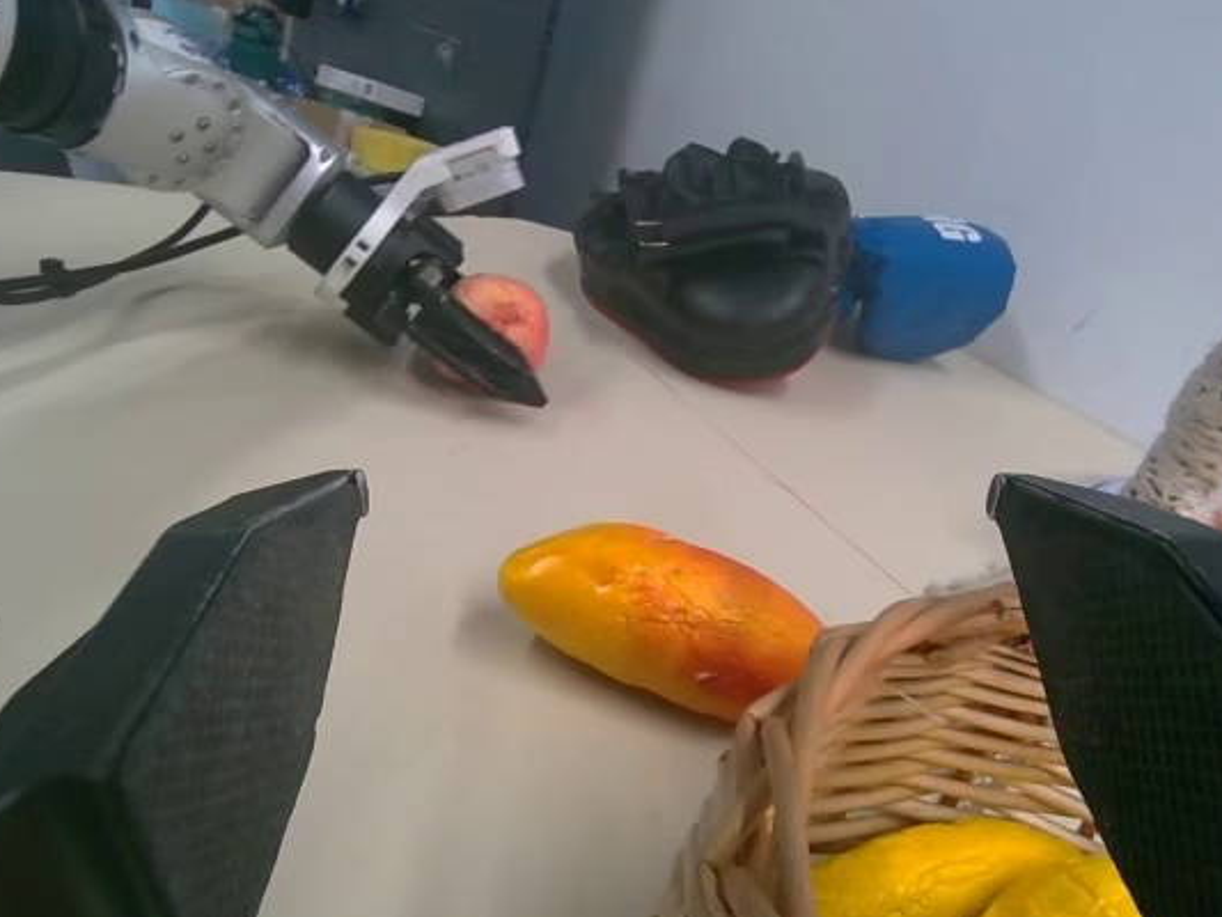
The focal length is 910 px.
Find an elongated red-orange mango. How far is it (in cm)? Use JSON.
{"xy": [638, 604], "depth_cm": 27.6}
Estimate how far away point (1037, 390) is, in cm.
77.7
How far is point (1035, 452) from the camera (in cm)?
62.2
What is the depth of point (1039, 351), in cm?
77.8
